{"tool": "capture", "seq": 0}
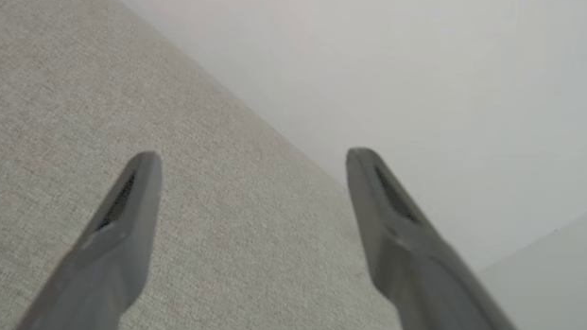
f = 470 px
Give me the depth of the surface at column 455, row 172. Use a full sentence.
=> The surface at column 455, row 172 appears at a camera distance of 29.3 inches.
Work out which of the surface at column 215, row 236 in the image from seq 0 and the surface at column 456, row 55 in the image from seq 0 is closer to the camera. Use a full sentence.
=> Of the surface at column 215, row 236 in the image from seq 0 and the surface at column 456, row 55 in the image from seq 0, the one in front from the camera's view is the surface at column 215, row 236 in the image from seq 0.
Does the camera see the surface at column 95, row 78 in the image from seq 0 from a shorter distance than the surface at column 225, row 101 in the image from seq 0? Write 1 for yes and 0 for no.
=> 1
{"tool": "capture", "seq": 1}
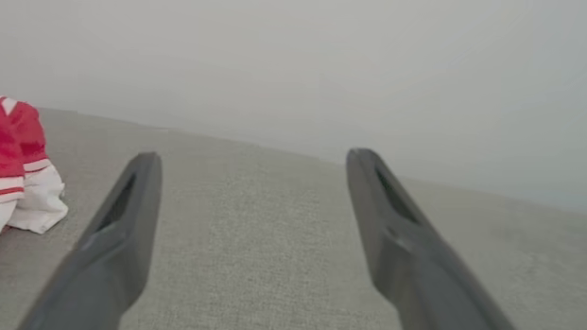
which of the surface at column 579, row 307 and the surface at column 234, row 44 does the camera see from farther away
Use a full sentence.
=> Comparing the surface at column 234, row 44 and the surface at column 579, row 307, the more distant object is the surface at column 234, row 44.
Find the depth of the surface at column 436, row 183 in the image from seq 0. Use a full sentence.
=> The picture puts the surface at column 436, row 183 in the image from seq 0 at a depth of 29.7 inches.
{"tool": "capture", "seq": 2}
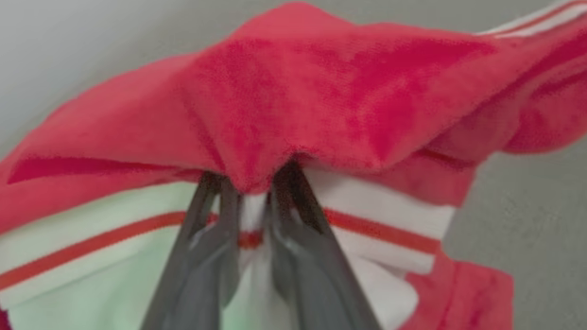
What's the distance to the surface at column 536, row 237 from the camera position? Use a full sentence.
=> The distance between the camera and the surface at column 536, row 237 comes out to 14.1 inches.
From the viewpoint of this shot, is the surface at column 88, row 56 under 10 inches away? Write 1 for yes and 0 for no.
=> 0
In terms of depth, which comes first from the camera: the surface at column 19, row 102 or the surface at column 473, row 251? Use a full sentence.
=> Of the surface at column 19, row 102 and the surface at column 473, row 251, the shallower in depth is the surface at column 473, row 251.
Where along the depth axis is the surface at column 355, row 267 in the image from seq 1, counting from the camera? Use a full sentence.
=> The surface at column 355, row 267 in the image from seq 1 has a depth from the camera of 13.8 inches.
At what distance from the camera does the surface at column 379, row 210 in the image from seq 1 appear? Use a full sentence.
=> From where the picture was taken, the surface at column 379, row 210 in the image from seq 1 is about 3.4 inches away.
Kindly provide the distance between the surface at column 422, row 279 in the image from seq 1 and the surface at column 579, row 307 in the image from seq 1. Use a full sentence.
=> Measured point to point, the surface at column 422, row 279 in the image from seq 1 and the surface at column 579, row 307 in the image from seq 1 are 14.0 inches apart.
